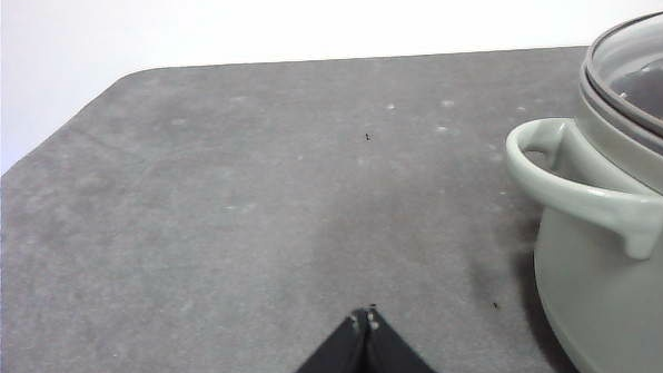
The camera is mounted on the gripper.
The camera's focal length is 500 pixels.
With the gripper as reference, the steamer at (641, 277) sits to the right.
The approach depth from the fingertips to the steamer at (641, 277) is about 0.050 meters.
